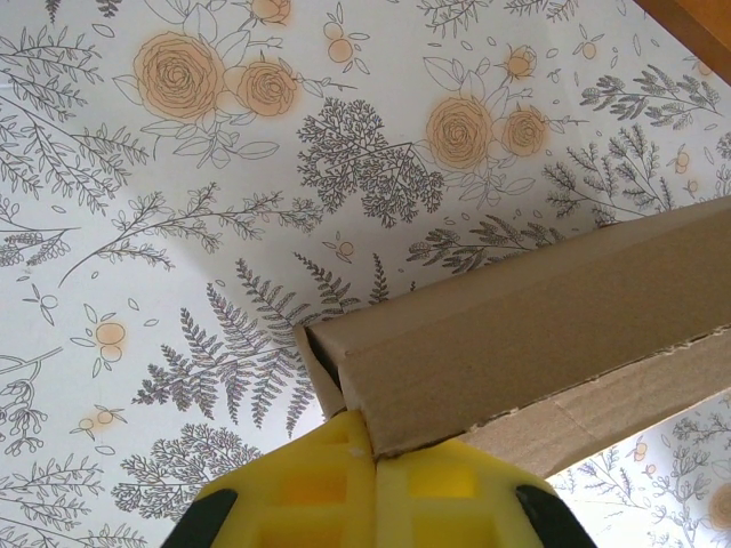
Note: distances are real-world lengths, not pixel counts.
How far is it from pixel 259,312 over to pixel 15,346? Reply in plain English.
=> Between pixel 259,312 and pixel 15,346, the distance is 0.114 meters.
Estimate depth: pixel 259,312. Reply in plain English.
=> The estimated depth of pixel 259,312 from the camera is 0.235 meters.
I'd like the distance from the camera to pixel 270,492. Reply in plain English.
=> From where the picture was taken, pixel 270,492 is about 0.064 meters away.
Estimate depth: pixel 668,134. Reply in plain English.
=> The picture puts pixel 668,134 at a depth of 0.285 meters.
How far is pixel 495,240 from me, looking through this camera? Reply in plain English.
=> The z-distance from the camera to pixel 495,240 is 0.263 meters.
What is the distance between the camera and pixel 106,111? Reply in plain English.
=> Pixel 106,111 sits 0.205 meters from the camera.
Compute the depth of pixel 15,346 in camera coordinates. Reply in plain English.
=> The z-distance from the camera to pixel 15,346 is 0.208 meters.
